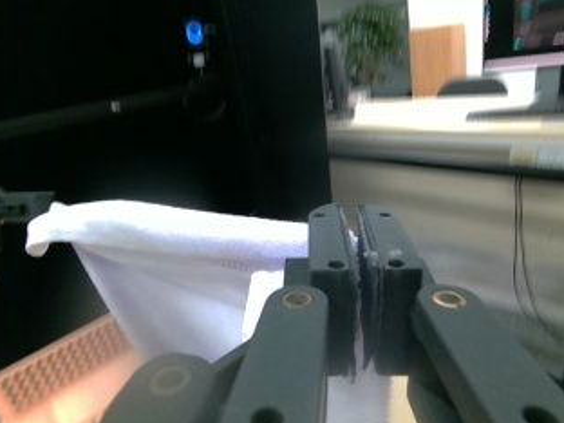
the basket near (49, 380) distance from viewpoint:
65.1 centimetres
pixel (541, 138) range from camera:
112.8 centimetres
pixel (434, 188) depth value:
155.9 centimetres
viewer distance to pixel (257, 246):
15.1 centimetres
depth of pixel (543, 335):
132.2 centimetres
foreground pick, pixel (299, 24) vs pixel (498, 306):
Pixel (299, 24)
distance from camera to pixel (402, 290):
7.6 centimetres
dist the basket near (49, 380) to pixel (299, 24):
111.0 centimetres
